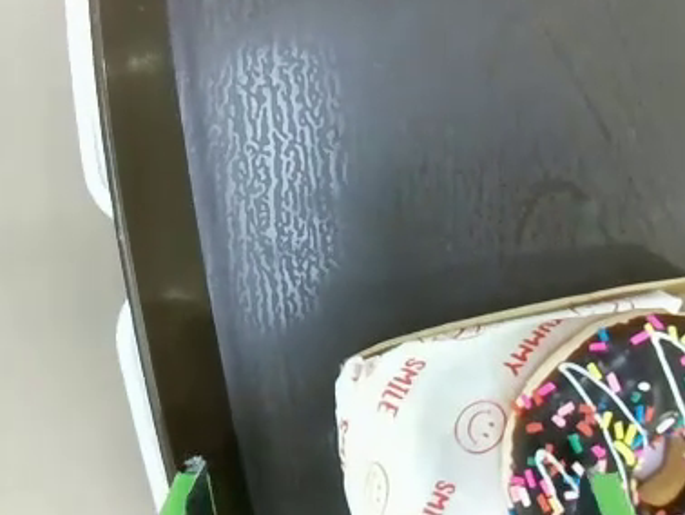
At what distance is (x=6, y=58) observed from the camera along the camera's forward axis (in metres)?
0.41

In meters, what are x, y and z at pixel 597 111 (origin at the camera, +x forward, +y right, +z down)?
(0.276, 0.114, -0.067)

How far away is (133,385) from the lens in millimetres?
404

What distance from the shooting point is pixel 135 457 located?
0.42m

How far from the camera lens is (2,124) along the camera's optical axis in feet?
1.34

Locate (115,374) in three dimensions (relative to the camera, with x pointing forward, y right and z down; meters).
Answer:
(0.418, -0.154, 0.077)

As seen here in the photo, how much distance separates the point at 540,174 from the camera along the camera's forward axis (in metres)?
0.28

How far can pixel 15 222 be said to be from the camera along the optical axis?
412mm

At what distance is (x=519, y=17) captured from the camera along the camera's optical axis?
0.928 feet

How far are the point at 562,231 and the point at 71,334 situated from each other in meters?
0.32

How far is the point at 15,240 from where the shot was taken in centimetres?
41.2
